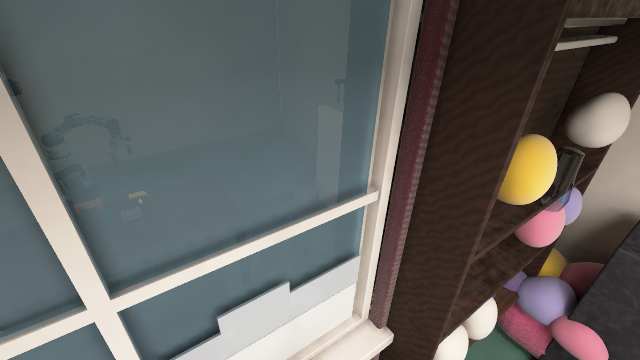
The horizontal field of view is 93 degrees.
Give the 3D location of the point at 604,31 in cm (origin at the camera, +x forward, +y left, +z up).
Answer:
(151.1, -142.0, 74.1)

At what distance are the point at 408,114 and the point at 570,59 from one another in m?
1.113

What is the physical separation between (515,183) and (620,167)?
1.896 metres

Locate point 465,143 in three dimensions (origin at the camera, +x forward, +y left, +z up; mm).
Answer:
(922, -443, 111)

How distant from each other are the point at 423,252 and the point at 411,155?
16.14 inches

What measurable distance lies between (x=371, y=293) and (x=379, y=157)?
2.414 ft

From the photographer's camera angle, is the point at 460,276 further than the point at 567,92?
No

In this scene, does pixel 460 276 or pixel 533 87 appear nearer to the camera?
pixel 533 87

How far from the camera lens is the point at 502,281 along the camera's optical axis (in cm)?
157.4

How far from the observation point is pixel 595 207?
2.276 metres

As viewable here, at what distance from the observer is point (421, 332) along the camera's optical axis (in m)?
1.338

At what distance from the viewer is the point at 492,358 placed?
7.340ft

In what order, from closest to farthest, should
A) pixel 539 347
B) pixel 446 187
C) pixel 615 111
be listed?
pixel 446 187
pixel 615 111
pixel 539 347

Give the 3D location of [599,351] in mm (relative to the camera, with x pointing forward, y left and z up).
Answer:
(1736, -1604, -984)

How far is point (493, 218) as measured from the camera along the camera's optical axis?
4.077ft

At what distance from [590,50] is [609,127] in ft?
2.011

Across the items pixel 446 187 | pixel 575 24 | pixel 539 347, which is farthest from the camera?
pixel 539 347

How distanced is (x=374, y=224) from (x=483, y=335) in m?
0.899

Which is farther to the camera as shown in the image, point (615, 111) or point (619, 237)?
point (619, 237)

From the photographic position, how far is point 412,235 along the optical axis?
3.991ft

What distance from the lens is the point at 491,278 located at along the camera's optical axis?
1.589 meters

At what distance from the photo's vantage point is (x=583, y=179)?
62.43 inches

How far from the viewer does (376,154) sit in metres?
1.112
